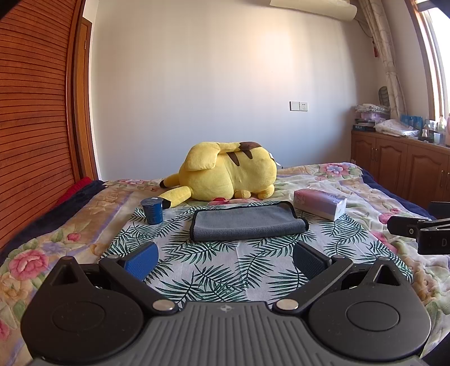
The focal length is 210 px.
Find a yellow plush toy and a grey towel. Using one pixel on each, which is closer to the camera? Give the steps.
Yellow plush toy: at (214, 171), depth ~ 76.3 cm
Grey towel: at (274, 220), depth ~ 55.4 cm
Comparison: 55.4 < 76.3
Closer to the camera: grey towel
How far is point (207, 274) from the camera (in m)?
0.376
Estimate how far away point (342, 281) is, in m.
0.076
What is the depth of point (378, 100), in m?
1.617
